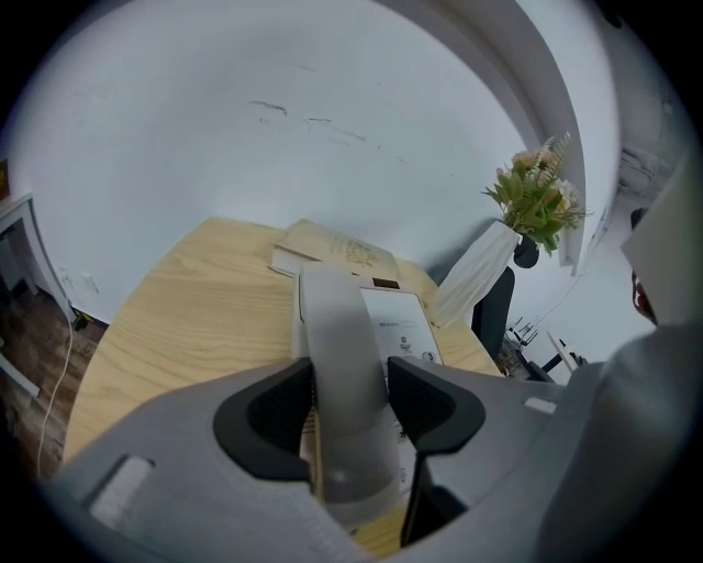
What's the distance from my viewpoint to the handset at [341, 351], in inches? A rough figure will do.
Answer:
~4 in
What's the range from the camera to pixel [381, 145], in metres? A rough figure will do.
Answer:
~0.30 m
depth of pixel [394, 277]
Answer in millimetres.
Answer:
~292 mm
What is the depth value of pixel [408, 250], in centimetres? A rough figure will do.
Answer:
~50 cm
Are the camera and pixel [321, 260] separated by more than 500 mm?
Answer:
no
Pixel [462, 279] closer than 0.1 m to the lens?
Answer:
no
